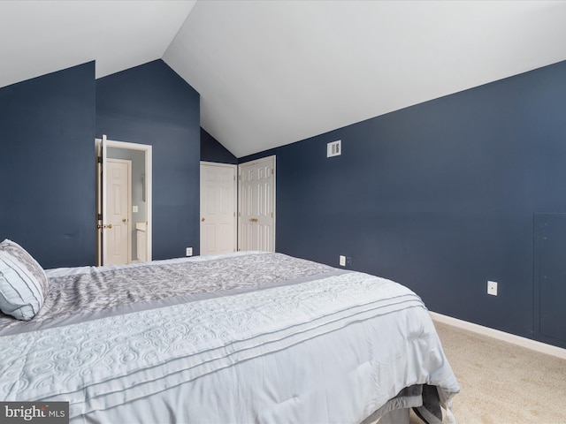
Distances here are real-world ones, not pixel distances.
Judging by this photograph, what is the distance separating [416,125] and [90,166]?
3.65 meters

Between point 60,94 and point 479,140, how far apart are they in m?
4.24

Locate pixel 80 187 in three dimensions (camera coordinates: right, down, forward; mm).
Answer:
(-2247, -269, 3158)

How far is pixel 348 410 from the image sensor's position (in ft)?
3.47

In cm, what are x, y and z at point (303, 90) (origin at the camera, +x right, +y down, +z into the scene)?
(26, -155, 363)

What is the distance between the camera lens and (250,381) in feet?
2.85

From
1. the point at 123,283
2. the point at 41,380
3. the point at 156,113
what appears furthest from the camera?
the point at 156,113

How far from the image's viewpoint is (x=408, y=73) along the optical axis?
283 cm

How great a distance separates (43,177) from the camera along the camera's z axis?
2.96m

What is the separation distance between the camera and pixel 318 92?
11.6 feet

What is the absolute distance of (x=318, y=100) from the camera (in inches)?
145

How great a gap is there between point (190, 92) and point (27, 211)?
2679 mm

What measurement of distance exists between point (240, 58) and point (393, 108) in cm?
199

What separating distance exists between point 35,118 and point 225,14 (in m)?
2.24

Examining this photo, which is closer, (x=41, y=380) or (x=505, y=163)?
(x=41, y=380)

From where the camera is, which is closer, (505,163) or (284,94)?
(505,163)

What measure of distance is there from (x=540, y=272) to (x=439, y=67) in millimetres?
1951

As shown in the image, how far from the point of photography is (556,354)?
217cm

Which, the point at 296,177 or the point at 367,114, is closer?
the point at 367,114

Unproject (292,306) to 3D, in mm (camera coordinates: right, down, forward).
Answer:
(38, 388, 1164)

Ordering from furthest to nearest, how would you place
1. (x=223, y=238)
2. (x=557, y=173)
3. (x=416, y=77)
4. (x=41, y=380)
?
(x=223, y=238) → (x=416, y=77) → (x=557, y=173) → (x=41, y=380)

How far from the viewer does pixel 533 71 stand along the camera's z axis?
2312 millimetres

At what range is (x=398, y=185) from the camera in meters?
3.29
